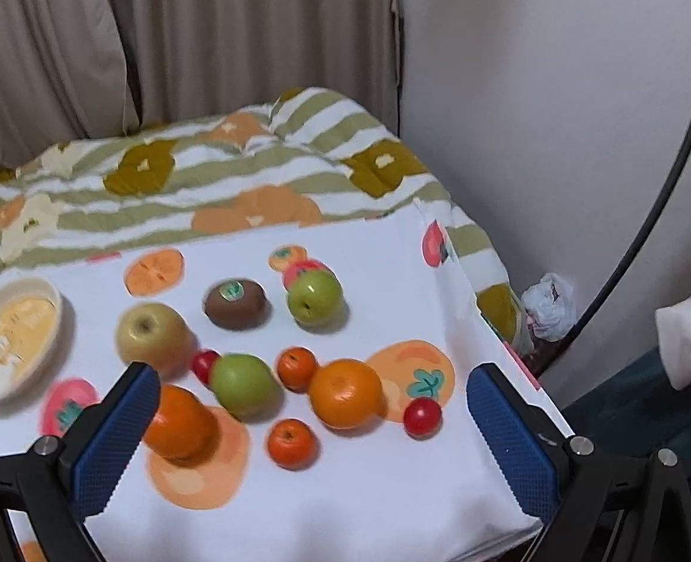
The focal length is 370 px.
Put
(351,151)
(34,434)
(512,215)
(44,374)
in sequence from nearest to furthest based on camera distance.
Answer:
(34,434), (44,374), (512,215), (351,151)

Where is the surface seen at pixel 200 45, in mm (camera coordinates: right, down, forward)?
(-515, -861, 1044)

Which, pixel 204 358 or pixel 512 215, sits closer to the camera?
pixel 204 358

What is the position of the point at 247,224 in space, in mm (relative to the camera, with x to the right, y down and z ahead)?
(-209, -121, 751)

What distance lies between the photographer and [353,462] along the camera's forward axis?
266 millimetres

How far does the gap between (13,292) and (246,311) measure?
355mm

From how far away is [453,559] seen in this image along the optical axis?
20.4cm

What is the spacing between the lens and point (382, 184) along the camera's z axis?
0.86 meters

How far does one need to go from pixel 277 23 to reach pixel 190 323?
1.23m

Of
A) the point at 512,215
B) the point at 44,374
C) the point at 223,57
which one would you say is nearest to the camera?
the point at 44,374

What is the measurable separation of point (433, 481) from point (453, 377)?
0.332 ft

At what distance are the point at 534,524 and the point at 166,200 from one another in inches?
37.49

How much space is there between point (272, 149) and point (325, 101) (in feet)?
0.99

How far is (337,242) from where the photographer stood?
0.45 m

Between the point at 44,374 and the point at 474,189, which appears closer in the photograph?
the point at 44,374

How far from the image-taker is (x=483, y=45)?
0.78 m

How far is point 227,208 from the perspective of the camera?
795mm

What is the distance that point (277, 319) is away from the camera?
1.205ft

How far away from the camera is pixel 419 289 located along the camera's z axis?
39.8cm

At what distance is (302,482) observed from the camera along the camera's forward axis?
0.25 metres

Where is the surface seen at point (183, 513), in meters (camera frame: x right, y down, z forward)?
(-0.122, 0.186, 0.223)

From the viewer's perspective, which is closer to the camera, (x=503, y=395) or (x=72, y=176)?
(x=503, y=395)

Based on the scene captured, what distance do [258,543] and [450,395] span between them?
0.671ft
